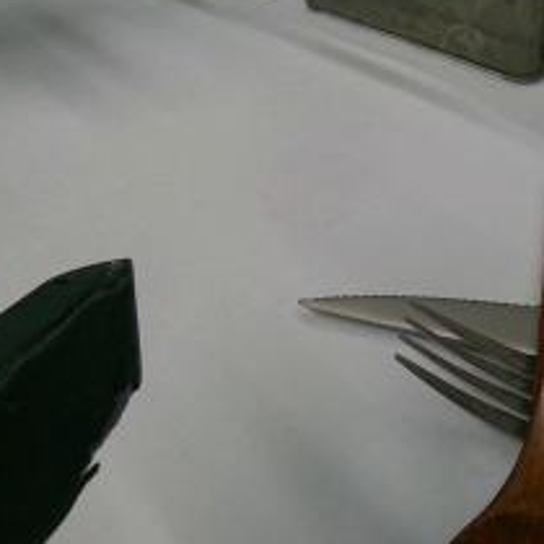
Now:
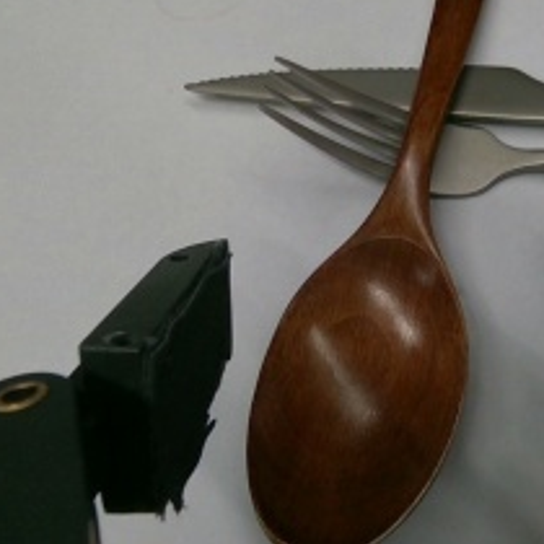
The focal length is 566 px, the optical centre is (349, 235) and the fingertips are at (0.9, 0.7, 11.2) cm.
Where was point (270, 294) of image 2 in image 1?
out of view
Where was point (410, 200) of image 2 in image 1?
out of view
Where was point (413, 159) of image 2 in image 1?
out of view
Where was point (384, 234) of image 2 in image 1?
[524, 508]
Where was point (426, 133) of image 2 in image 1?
out of view
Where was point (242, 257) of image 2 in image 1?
[360, 504]
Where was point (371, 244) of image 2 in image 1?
[509, 519]
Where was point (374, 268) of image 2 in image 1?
out of view
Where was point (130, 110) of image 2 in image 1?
[240, 317]
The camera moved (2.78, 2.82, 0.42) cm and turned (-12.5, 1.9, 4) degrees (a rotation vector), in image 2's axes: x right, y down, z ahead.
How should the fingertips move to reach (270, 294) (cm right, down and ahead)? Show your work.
Match in image 1: out of view, so can't triangulate
Estimated depth ≈ 13.5 cm
Right of the camera = (x − centre x) × depth / focal length = (270 − 349) × 13.5 / 566 = -1.9 cm
Down from the camera = (y − centre y) × depth / focal length = (294 − 235) × 13.5 / 566 = 1.4 cm
From the fingertips = (right, down, depth) − fingertips = (-1.9, 1.4, 13.5) − (0.9, 0.7, 11.2) = (-2.8, 0.7, 2.3) cm
Between the fingers? no
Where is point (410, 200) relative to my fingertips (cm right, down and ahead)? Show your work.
Match in image 1: out of view, so can't triangulate
Estimated depth ≈ 11.4 cm
Right of the camera = (x − centre x) × depth / focal length = (410 − 349) × 11.4 / 566 = 1.2 cm
Down from the camera = (y − centre y) × depth / focal length = (200 − 235) × 11.4 / 566 = -0.7 cm
From the fingertips = (right, down, depth) − fingertips = (1.2, -0.7, 11.4) − (0.9, 0.7, 11.2) = (0.3, -1.4, 0.2) cm
Between the fingers? maybe
